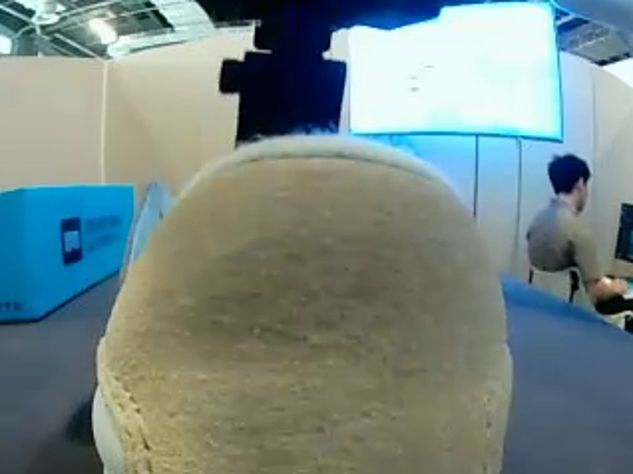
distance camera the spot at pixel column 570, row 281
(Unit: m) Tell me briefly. The camera sees the spot at pixel column 570, row 281 at a depth of 1.73 m.
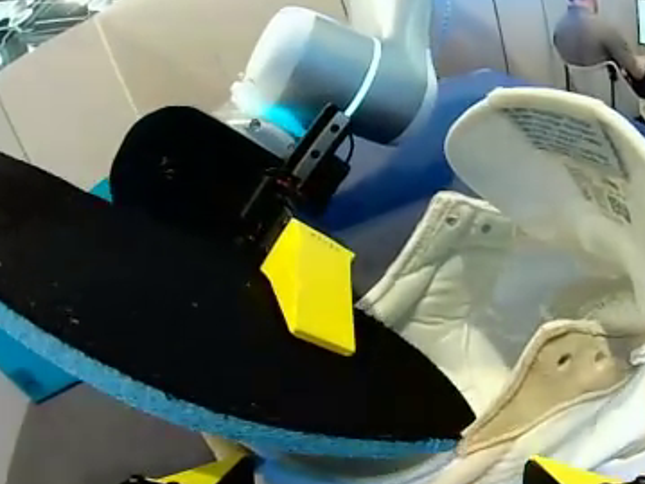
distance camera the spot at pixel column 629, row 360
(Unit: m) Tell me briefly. The camera sees the spot at pixel column 629, row 360 at a depth of 0.08 m.
